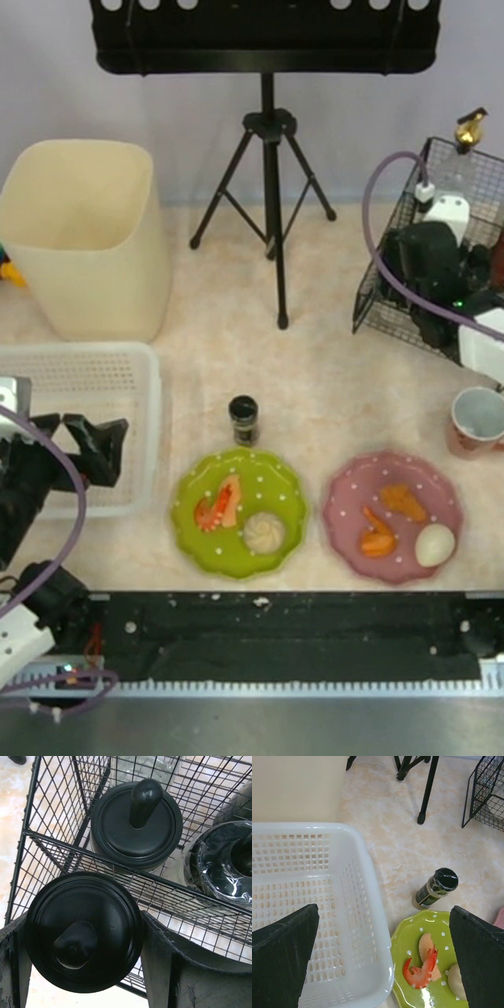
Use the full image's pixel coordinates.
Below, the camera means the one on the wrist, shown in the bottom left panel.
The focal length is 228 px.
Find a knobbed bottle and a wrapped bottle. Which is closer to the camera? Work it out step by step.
Knobbed bottle: at (136, 821), depth ≈ 13.8 cm
Wrapped bottle: at (249, 858), depth ≈ 11.8 cm
Compare the depths: 11.8 < 13.8
Answer: wrapped bottle
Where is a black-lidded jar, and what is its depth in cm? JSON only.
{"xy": [102, 908], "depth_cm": 11.7}
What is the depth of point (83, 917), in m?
0.116
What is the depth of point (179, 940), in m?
0.097
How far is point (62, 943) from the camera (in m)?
0.098
